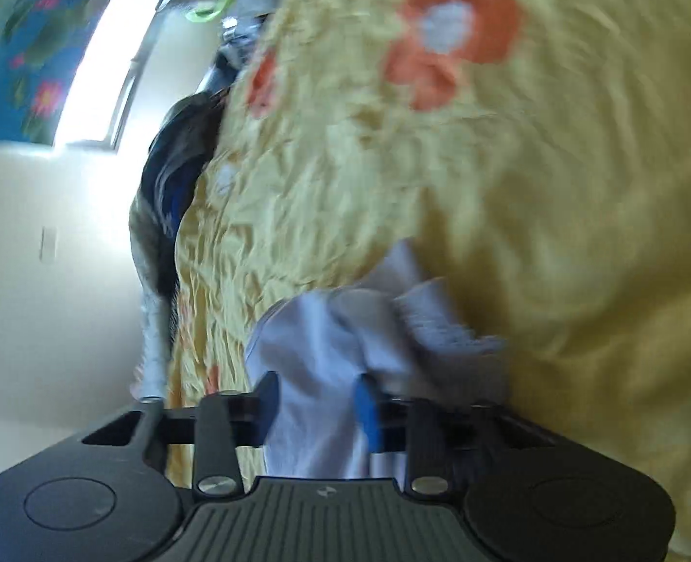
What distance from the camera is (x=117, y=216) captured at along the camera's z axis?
1709mm

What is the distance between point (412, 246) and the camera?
0.146 m

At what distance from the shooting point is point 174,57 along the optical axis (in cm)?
165.2

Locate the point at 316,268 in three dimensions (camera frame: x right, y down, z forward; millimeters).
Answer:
(-18, -8, 221)

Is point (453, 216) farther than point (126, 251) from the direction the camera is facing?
No

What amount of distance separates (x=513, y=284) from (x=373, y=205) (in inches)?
3.53

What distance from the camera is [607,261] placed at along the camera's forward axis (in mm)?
83

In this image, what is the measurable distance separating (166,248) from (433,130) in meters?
0.911

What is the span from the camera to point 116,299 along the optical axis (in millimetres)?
1775

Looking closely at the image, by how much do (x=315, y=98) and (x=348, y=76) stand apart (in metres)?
0.049

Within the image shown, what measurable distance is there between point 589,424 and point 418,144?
0.432 ft

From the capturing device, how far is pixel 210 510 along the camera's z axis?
4.7cm

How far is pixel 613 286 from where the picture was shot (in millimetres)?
81

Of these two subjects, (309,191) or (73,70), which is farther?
(73,70)

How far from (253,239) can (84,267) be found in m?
1.906

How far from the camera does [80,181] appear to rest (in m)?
1.556

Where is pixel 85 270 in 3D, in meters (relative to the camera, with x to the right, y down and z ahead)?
(-1.452, -0.075, 1.657)

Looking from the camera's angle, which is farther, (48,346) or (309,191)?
(48,346)

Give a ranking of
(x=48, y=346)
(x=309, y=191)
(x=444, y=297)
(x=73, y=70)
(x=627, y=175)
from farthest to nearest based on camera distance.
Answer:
1. (x=48, y=346)
2. (x=73, y=70)
3. (x=309, y=191)
4. (x=444, y=297)
5. (x=627, y=175)

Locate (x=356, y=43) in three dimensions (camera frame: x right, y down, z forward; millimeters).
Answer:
(10, -168, 216)

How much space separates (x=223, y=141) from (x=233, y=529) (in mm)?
592

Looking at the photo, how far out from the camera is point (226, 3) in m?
1.357

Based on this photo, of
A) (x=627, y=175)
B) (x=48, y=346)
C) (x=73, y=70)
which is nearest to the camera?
(x=627, y=175)
